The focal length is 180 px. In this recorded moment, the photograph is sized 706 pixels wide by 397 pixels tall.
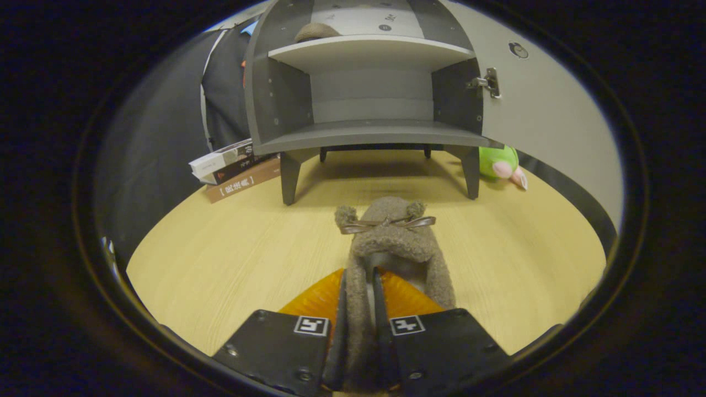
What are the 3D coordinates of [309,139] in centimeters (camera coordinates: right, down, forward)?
(-6.3, -9.1, 21.4)

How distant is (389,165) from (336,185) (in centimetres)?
16.2

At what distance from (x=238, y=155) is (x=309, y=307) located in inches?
17.43

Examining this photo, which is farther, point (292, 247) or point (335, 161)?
point (335, 161)

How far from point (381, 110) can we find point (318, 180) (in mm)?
285

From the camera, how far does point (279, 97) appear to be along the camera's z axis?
24.4 cm

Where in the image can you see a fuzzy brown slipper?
[389, 242]

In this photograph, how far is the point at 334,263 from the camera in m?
0.18

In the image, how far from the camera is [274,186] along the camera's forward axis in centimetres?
37.6

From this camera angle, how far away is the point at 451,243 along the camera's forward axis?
0.19 metres

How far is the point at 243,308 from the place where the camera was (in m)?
0.12

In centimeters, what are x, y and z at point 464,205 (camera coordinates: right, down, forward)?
(17.8, 1.0, 25.9)

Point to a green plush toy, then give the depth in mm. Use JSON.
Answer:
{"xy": [499, 162], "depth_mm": 266}

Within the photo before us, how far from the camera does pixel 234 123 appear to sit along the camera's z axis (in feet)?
2.00

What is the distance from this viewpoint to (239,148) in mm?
358

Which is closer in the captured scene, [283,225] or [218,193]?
[283,225]

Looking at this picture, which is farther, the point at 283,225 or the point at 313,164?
the point at 313,164

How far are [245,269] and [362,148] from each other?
522 mm

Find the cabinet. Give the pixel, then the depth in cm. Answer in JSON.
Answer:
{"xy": [367, 82], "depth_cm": 38.1}

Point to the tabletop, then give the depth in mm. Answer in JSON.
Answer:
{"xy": [220, 259], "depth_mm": 177}

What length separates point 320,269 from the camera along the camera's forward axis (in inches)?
7.01
